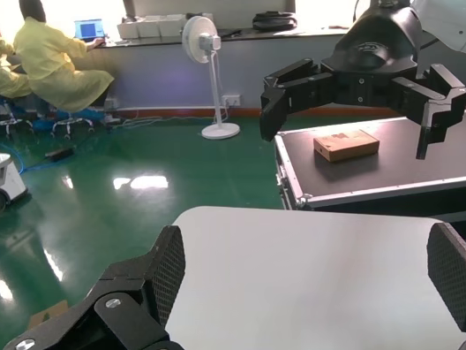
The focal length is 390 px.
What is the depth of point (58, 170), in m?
2.92
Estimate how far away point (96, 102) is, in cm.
368.4
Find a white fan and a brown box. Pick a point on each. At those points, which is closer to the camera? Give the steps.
White fan: pixel (200, 37), depth ≈ 281.7 cm
Brown box: pixel (349, 145), depth ≈ 161.9 cm
Compare the depths: 161.9 < 281.7
Answer: brown box
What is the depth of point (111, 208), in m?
2.48
